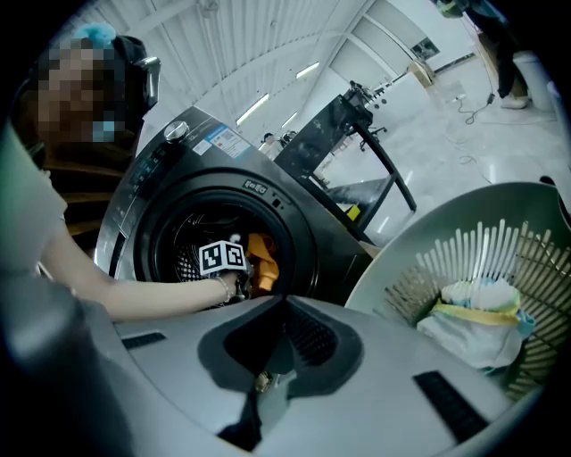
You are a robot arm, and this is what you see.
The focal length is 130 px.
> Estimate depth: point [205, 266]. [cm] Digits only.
25.9
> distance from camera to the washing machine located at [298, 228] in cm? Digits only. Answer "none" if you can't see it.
35.8
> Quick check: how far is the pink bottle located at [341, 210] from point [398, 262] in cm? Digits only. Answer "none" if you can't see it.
none
